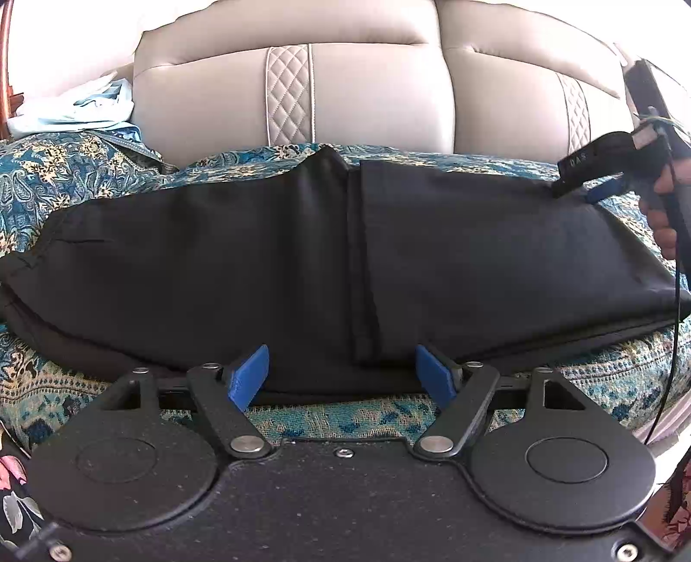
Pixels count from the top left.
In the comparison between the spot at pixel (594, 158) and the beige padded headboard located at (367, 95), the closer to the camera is the spot at pixel (594, 158).
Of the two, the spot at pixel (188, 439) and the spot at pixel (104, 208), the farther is the spot at pixel (104, 208).
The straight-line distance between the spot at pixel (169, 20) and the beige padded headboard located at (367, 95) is 0.469 m.
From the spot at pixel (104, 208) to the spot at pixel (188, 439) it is 0.314 m.
